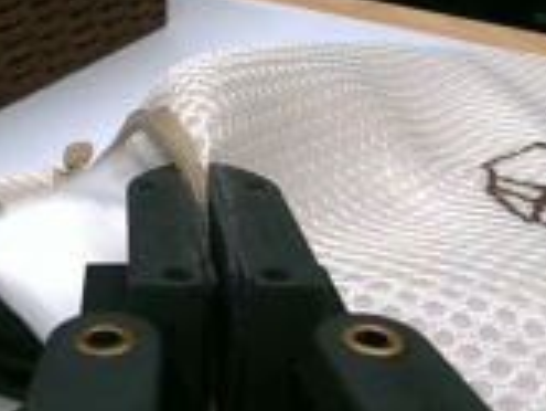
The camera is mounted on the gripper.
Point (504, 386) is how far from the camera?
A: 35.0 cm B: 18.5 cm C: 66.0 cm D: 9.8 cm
B

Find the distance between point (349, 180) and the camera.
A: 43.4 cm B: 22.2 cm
B

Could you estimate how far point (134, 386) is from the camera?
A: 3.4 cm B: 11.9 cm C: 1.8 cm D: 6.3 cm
D

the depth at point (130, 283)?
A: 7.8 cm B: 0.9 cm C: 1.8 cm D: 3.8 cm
A

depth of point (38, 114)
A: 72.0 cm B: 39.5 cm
B

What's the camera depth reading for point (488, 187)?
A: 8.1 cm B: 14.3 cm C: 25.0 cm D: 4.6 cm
C

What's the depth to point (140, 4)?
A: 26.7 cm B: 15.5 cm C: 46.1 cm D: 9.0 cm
C

